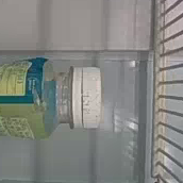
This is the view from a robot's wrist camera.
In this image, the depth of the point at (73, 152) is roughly 337 mm.
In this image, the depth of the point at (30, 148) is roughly 330 mm.
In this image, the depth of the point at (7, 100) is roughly 128 mm.
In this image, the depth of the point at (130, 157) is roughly 343 mm.
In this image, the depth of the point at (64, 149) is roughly 335 mm.
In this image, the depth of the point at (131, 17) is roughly 317 mm.
